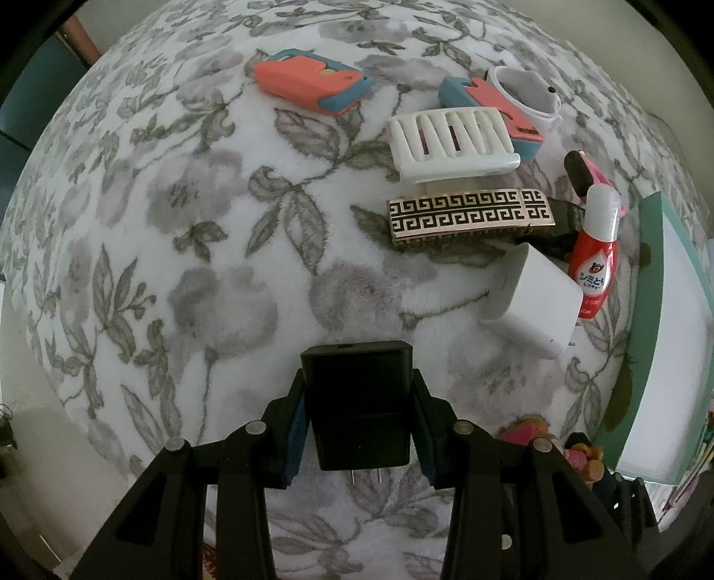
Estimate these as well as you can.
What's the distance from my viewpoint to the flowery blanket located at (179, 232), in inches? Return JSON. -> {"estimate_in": 4.0}
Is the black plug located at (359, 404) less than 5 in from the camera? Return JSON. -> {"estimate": true}
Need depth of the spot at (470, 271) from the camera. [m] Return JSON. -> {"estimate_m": 0.101}
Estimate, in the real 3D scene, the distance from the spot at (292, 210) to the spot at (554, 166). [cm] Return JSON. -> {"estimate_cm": 13.5}
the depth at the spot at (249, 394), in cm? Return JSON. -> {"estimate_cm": 9.9}
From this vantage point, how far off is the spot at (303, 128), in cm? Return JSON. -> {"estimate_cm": 10.5}
